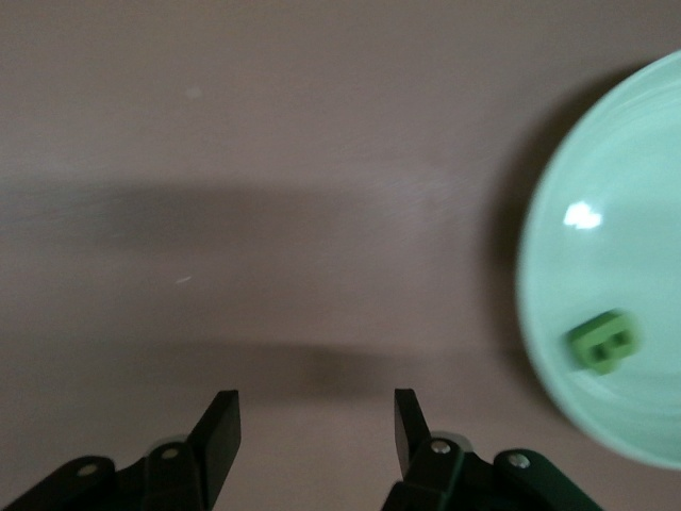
I want to touch the green letter at [602, 342]. How should I move, in my own frame? Report lengths in cm.
Answer:
Approximately 13.8 centimeters to the right, 1.4 centimeters up and 3.7 centimeters forward.
What left-right and up-down translation of the end effector aligns it with the mint green plate at [607, 245], leaving depth alone? Report lengths in cm.
Answer:
Adjust 14.1 centimeters to the right and 6.1 centimeters up.
Quick one: depth of the mint green plate at [607, 245]? Report lengths in cm.
Answer:
Somewhere near 20.0 centimeters.
